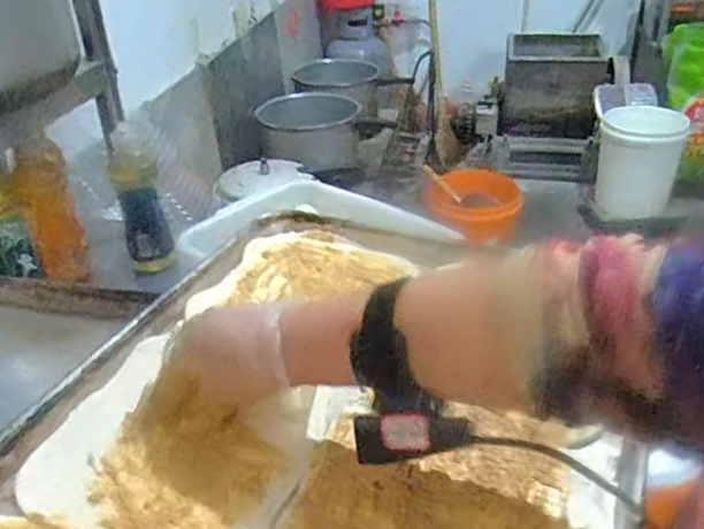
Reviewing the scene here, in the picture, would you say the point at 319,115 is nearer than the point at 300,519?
No

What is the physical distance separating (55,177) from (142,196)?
0.14 meters

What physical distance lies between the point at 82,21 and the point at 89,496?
2.467 feet

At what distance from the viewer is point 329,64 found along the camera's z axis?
2568 mm

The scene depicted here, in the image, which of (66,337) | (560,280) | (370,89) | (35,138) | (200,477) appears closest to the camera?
(560,280)

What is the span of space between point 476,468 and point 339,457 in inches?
3.63

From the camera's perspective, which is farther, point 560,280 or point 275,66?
point 275,66

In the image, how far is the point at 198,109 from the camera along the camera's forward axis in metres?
1.92

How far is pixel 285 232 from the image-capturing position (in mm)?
718

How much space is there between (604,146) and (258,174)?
144.6 centimetres

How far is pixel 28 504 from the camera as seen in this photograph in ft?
1.42

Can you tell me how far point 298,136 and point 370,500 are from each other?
6.260 ft

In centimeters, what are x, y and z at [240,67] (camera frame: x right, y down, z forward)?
(-39.6, -70.4, 238.5)

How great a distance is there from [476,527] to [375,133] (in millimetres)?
2108

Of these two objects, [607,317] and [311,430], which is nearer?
[607,317]

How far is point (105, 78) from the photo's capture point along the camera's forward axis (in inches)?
39.60

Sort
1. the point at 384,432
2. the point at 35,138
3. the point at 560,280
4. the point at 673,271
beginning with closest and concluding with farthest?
1. the point at 673,271
2. the point at 560,280
3. the point at 384,432
4. the point at 35,138

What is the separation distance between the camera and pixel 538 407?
1.148ft

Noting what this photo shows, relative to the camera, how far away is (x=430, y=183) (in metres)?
2.28

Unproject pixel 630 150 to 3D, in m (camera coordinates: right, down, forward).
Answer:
(1.073, -0.440, 2.571)

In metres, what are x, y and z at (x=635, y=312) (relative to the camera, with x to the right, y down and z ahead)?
(0.125, 0.021, 0.295)

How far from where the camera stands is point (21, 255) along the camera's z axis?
0.95 metres

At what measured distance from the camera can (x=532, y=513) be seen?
16.35 inches
